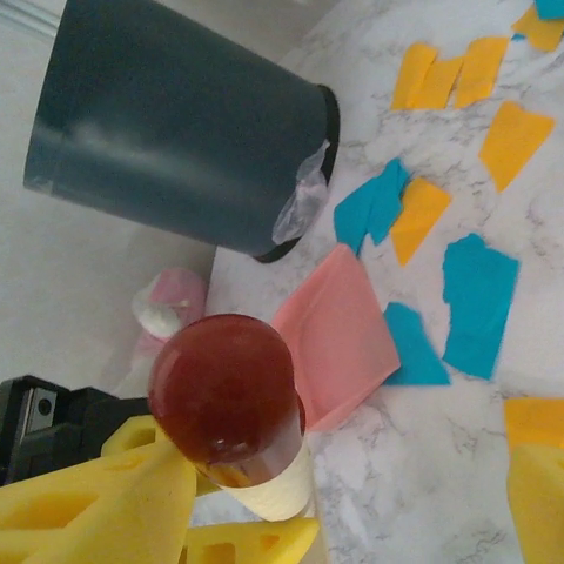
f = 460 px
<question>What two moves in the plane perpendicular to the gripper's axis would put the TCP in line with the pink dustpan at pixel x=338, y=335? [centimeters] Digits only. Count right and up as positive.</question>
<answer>[-1.2, -14.2]</answer>
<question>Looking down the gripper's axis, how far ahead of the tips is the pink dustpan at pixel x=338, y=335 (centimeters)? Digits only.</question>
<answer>28.9</answer>
